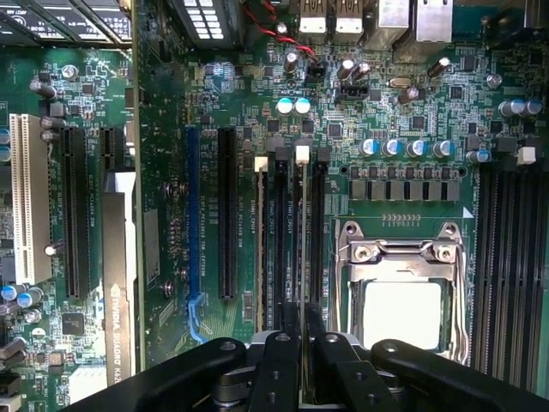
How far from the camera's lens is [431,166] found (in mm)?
185

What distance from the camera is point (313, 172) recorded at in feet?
0.590

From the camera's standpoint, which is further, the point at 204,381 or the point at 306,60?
the point at 306,60

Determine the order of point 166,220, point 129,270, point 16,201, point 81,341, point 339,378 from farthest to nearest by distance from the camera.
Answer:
1. point 81,341
2. point 16,201
3. point 166,220
4. point 129,270
5. point 339,378

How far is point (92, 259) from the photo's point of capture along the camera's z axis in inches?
7.26

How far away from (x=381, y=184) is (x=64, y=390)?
211 mm

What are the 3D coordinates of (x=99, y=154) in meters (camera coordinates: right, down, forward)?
(-0.094, -0.030, 0.181)

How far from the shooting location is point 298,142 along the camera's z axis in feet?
0.593

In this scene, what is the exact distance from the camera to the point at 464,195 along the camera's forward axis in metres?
0.187

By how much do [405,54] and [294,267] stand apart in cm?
12.4

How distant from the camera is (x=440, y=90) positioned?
0.183 meters

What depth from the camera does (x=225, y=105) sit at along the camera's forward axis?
0.593ft

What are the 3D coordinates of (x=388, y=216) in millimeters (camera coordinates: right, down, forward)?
(63, 4, 186)

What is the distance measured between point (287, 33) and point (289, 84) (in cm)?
2.5

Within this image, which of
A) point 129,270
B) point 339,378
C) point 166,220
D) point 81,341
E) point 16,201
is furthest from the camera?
point 81,341

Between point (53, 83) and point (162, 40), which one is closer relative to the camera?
point (162, 40)

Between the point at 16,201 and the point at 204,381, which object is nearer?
the point at 204,381

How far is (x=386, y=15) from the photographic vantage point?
0.153 m

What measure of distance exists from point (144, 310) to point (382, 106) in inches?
6.01

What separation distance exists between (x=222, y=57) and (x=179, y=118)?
1.89 inches

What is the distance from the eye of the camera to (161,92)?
13.2cm

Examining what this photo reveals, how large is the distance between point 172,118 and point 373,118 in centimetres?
10.5

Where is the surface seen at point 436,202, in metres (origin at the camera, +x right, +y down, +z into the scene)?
(0.090, -0.004, 0.187)
